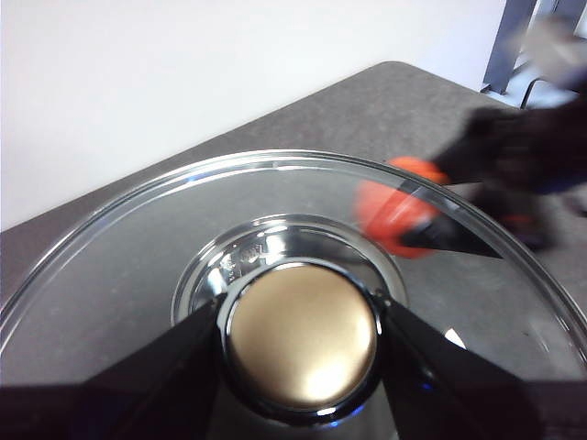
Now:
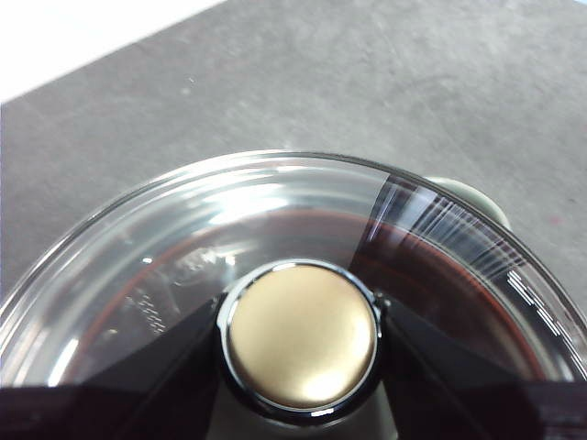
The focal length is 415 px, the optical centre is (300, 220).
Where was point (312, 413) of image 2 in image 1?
moved
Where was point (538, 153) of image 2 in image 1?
hidden
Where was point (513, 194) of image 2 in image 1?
hidden
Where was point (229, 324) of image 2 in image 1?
moved
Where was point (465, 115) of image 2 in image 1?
hidden
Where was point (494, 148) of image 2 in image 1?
hidden
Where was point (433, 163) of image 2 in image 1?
hidden
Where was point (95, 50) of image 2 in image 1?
[198, 140]
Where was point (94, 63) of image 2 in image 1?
[197, 148]
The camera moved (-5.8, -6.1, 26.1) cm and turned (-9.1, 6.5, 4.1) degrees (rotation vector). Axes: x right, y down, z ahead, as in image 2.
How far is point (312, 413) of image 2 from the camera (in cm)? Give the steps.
In image 1: it moved, so can't triangulate
Estimated depth ~ 9.4 cm
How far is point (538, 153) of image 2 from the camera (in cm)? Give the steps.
In image 1: hidden, so can't triangulate
Estimated depth ~ 44.5 cm
